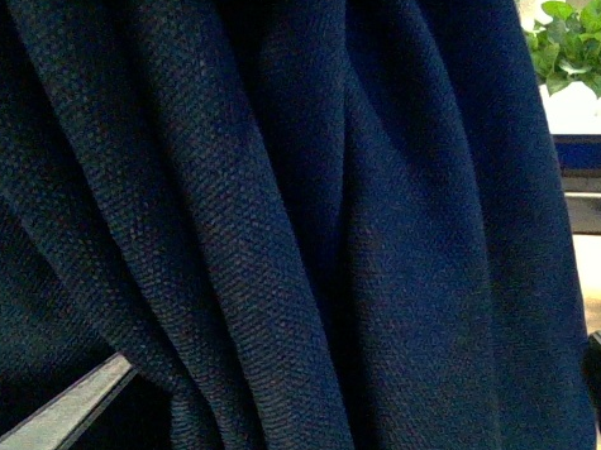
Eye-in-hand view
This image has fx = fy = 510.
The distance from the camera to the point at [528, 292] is 10.8 cm.
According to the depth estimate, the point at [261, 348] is 7.0 cm from the camera.
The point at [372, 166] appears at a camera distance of 8.3 cm.
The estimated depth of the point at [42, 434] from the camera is 6.7 cm.
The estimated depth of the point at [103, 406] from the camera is 7.3 cm.
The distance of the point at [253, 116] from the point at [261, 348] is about 3.2 cm.
